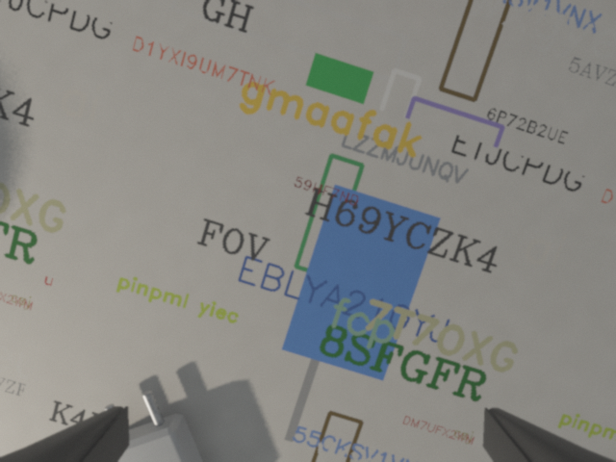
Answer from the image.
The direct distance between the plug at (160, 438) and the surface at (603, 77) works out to 10.0in.
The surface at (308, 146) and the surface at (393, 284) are 2.9in apart.
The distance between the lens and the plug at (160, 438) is 7.8in.
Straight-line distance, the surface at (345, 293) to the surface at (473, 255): 2.4in.
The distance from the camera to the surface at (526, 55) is 7.7in.
